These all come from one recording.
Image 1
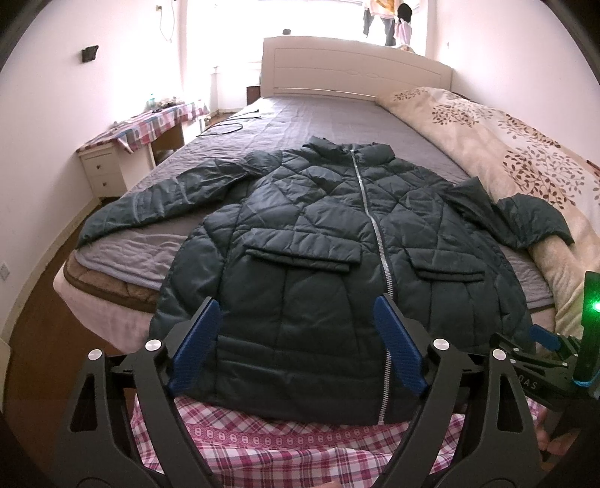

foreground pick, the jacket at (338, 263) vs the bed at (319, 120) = jacket
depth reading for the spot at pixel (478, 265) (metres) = 0.267
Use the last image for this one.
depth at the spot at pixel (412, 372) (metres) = 0.062
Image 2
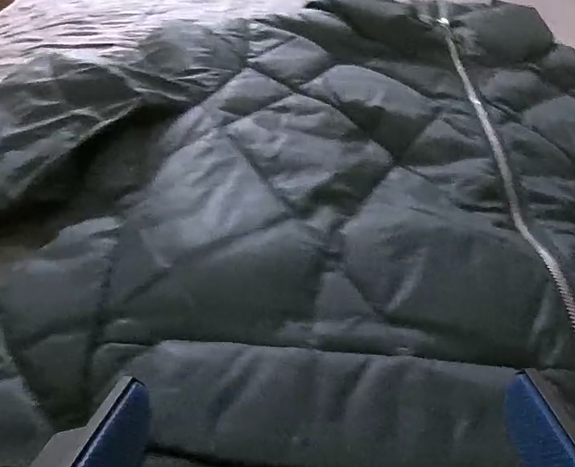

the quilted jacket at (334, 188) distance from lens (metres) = 0.241
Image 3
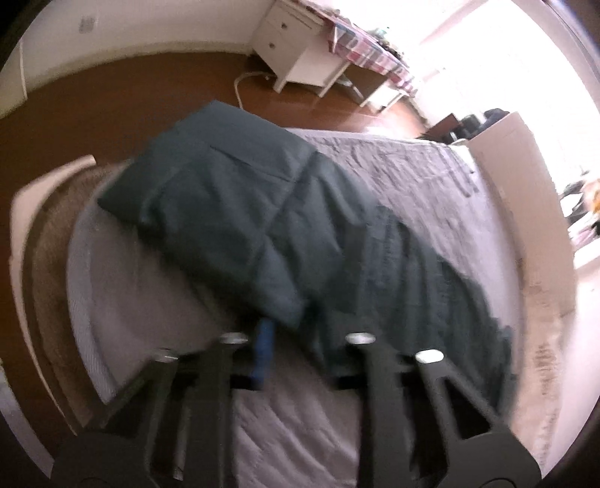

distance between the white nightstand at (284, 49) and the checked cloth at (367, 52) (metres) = 0.427
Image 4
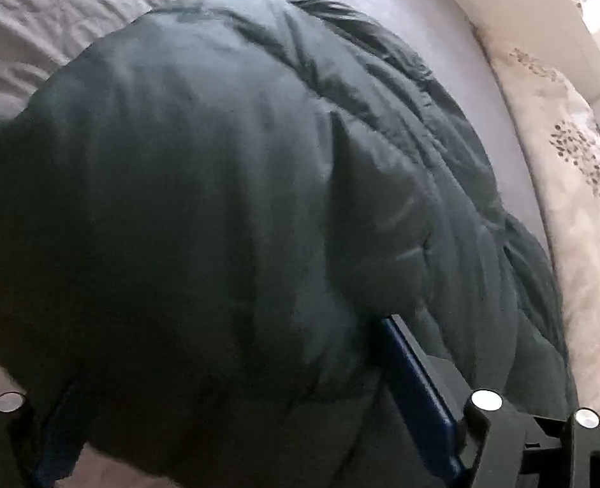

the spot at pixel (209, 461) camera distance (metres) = 0.103
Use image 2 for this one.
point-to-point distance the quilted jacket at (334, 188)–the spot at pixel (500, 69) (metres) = 0.245
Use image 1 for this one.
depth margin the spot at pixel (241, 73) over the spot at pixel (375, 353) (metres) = 2.581
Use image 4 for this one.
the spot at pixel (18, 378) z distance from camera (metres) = 0.111
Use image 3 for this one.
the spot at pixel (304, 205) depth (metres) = 0.133
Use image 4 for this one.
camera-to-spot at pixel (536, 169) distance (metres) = 0.885
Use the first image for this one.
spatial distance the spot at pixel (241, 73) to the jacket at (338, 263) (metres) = 3.735
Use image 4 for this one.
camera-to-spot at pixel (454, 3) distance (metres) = 1.466
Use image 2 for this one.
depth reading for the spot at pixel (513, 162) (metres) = 0.290
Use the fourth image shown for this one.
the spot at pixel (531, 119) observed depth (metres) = 1.030
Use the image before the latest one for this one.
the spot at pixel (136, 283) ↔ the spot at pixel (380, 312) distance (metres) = 0.144
